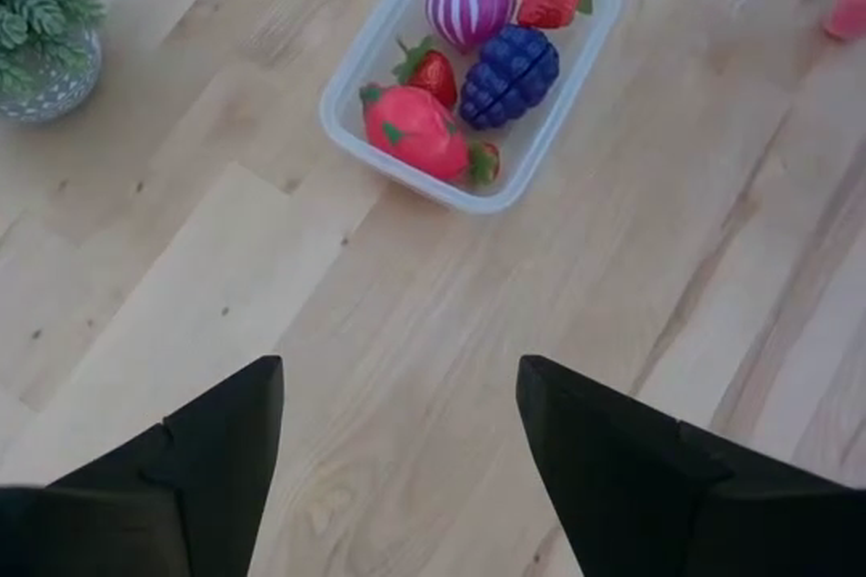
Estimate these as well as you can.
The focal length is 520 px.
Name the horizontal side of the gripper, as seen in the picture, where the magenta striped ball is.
right
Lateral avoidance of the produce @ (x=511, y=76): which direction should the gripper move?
left
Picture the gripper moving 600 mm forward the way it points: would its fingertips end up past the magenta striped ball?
Yes
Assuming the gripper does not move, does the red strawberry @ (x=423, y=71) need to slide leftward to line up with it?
Yes
